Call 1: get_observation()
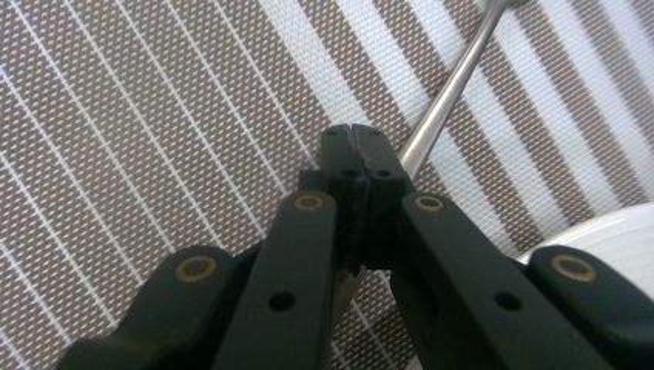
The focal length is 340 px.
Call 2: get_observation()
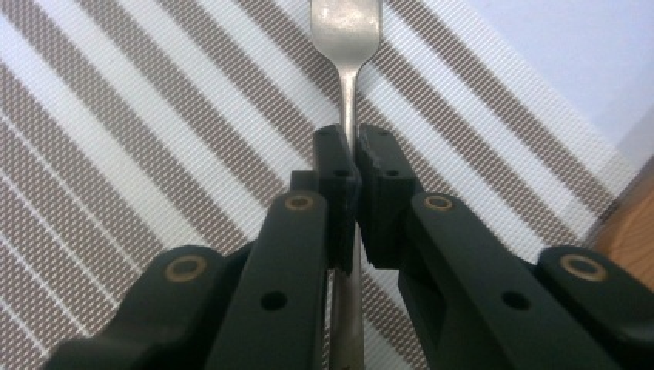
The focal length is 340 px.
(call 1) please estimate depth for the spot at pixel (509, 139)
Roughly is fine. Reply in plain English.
The camera is separated from the spot at pixel (509, 139) by 0.11 m.
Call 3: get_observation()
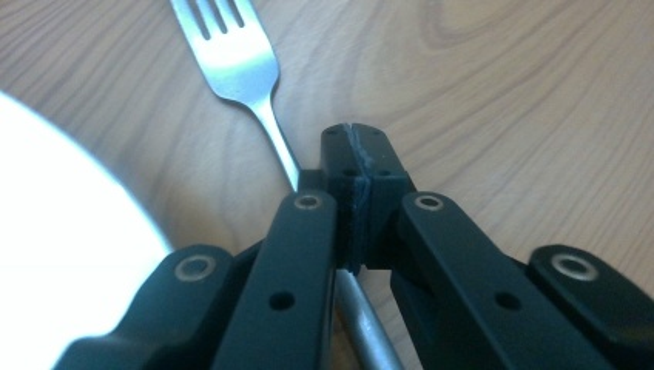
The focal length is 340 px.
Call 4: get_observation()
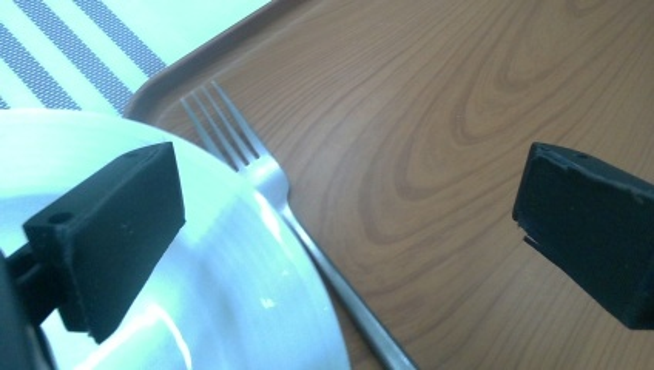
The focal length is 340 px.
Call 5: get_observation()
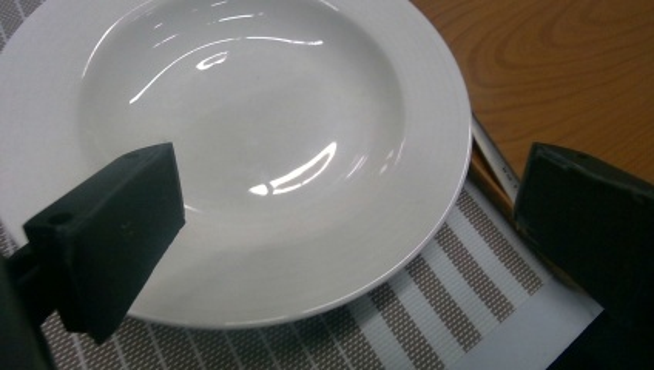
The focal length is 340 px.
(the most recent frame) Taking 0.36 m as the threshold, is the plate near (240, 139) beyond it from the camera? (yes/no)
no
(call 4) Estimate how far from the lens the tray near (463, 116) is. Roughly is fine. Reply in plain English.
The camera's distance to the tray near (463, 116) comes out to 0.18 m.
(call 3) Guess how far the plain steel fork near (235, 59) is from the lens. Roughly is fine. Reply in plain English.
The z-distance from the camera to the plain steel fork near (235, 59) is 0.11 m.
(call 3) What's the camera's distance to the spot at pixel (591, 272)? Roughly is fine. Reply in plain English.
The spot at pixel (591, 272) has a depth from the camera of 0.06 m.
